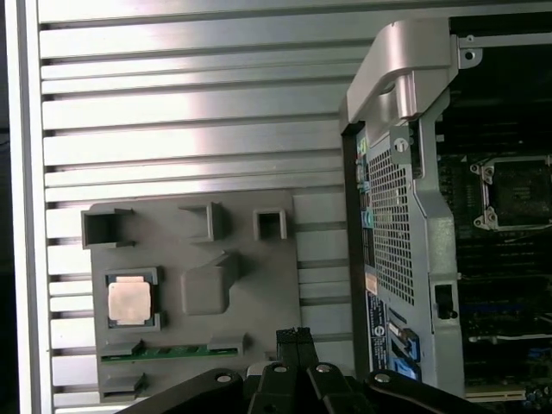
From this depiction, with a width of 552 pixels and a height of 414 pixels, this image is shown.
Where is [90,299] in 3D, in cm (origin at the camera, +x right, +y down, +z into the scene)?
(-19.8, 9.6, 36.7)

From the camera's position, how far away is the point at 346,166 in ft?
1.155

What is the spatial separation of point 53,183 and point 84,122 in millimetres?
75

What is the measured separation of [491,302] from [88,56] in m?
0.503

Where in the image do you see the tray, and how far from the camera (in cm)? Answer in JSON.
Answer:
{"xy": [259, 285], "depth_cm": 36.3}

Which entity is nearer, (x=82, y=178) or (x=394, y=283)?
(x=394, y=283)

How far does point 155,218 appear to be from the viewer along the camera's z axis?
1.196ft

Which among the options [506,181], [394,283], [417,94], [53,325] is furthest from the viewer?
[53,325]

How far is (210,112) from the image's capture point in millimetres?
372

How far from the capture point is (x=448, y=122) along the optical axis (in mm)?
346

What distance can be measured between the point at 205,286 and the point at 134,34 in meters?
0.309

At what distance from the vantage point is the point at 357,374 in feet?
1.141

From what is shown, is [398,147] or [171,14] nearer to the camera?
[398,147]

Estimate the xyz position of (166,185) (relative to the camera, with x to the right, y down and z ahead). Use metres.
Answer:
(-0.116, -0.027, 0.371)

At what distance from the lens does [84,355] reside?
0.365m

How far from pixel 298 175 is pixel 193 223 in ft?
0.406

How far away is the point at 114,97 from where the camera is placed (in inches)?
14.75

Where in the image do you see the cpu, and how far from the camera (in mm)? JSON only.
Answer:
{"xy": [129, 302], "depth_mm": 347}

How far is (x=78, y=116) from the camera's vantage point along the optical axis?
374mm
